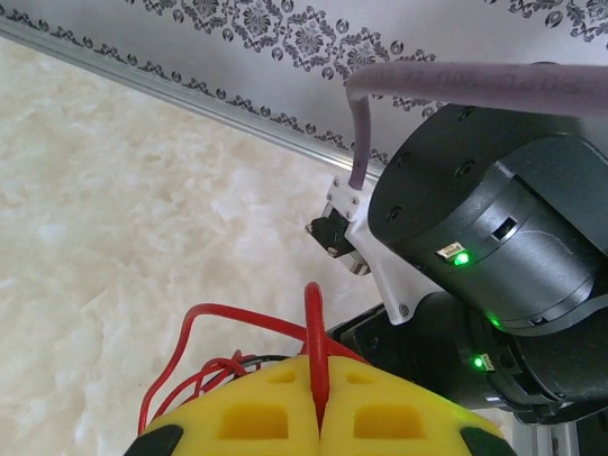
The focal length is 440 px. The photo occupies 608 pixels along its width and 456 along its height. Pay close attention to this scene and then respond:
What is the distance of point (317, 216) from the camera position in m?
0.41

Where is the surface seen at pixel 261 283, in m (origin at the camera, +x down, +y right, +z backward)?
(0.044, -0.034, -0.354)

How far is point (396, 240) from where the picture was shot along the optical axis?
12.8 centimetres

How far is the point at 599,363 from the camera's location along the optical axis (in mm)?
140

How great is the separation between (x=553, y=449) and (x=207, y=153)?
383 millimetres

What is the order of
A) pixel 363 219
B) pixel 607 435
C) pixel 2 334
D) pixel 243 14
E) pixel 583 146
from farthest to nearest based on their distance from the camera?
1. pixel 243 14
2. pixel 607 435
3. pixel 2 334
4. pixel 363 219
5. pixel 583 146

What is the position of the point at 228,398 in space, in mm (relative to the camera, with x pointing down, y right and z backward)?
(28, -12, -73)

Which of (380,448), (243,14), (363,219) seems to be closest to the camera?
(380,448)

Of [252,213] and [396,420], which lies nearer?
[396,420]

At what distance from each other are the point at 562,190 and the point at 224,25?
45.2 centimetres

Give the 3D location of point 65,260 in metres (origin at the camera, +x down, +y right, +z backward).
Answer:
(0.024, -0.176, -0.330)

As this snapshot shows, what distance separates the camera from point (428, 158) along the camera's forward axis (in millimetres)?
138

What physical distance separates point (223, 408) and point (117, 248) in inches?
11.97

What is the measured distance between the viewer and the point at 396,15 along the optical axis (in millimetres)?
415

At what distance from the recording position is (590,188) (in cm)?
10.6

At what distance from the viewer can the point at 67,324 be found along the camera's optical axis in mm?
302

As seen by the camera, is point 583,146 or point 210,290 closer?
point 583,146

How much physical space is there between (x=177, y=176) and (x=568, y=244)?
34.4 centimetres

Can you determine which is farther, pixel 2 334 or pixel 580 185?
pixel 2 334

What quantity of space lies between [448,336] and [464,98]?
0.13 meters

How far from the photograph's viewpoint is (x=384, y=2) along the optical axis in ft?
1.35

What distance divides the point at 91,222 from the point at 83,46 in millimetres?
320

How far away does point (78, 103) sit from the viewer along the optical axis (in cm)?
43.1
